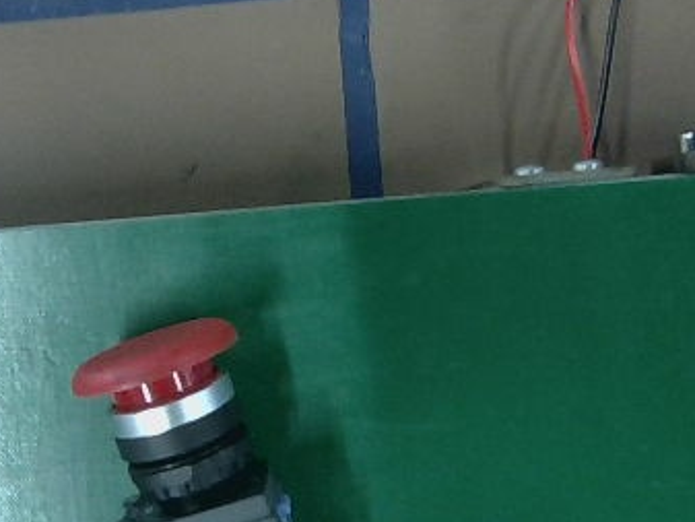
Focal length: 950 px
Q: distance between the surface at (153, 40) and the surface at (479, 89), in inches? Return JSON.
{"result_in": 4.1}

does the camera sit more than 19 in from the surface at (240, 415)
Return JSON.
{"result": false}

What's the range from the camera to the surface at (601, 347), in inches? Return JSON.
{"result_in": 9.4}

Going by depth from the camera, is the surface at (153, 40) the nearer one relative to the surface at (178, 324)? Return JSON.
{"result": false}

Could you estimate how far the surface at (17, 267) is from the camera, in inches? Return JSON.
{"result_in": 9.2}

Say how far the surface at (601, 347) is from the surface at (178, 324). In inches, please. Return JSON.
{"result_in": 4.1}

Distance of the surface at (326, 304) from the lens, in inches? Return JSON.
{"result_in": 9.3}

